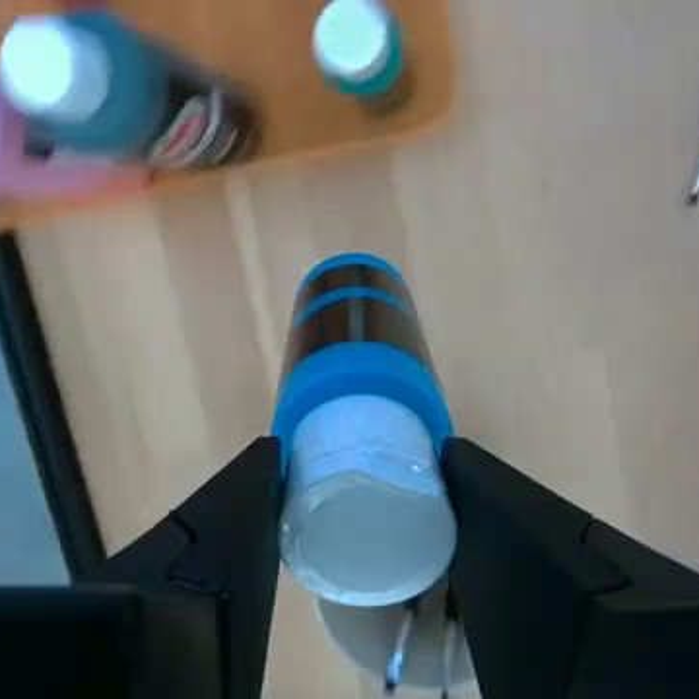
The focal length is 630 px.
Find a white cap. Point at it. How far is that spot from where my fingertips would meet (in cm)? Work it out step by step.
Where the fingertips would meet: pixel (357, 465), depth ≈ 11.0 cm
White cap: pixel (53, 57), depth ≈ 19.5 cm
Ahead = object depth − fingertip depth = 19.5 − 11.0 = 8.5 cm
Right of the fingertips ≈ -8.7 cm
Down from the fingertips ≈ -11.3 cm
Straight-line distance = √(ahead² + right² + down²) = √(8.5² + (-8.7)² + (-11.3)²) = 16.6 cm
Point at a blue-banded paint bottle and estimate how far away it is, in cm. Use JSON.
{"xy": [360, 49], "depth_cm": 23.1}
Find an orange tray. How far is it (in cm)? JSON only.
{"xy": [243, 37], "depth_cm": 33.7}
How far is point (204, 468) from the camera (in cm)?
40.5
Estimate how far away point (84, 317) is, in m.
0.400
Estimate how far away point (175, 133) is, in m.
0.251
